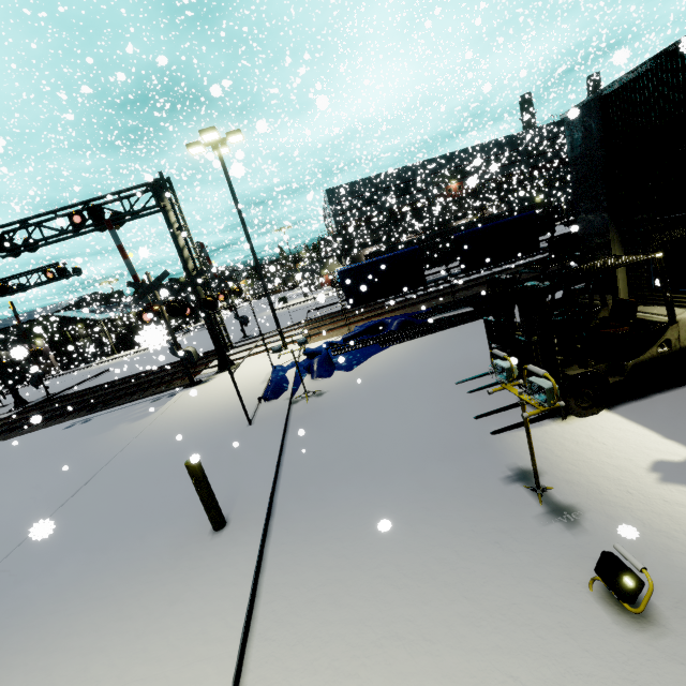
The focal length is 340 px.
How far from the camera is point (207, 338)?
123ft

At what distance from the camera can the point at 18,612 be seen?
15.4 feet

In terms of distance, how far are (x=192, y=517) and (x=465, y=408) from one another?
17.3ft

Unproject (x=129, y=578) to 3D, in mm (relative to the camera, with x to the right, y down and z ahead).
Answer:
(-2947, 3242, 4727)

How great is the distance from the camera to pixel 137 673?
338 centimetres

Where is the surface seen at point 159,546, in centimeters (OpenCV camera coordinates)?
(-278, 308, 520)

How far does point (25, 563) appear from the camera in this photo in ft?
19.0

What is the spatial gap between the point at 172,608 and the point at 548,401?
482 centimetres

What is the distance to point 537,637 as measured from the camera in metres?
2.86

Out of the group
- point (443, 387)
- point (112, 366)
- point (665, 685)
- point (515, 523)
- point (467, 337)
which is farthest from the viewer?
point (112, 366)

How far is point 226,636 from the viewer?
349cm

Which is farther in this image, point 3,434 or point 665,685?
point 3,434

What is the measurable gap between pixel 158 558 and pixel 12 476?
10.5 m

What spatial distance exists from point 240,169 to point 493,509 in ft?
15.0

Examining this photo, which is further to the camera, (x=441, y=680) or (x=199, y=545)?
(x=199, y=545)

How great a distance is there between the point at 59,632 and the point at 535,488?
6.09m

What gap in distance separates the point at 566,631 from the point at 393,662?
4.83 feet

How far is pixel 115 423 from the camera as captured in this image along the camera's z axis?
13961 millimetres

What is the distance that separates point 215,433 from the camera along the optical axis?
354 inches

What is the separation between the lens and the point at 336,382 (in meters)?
10.6

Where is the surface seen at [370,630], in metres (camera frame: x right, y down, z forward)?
(0.26, 2.76, 3.29)

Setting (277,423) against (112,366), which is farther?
(112,366)

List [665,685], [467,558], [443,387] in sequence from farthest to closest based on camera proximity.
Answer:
[443,387]
[467,558]
[665,685]
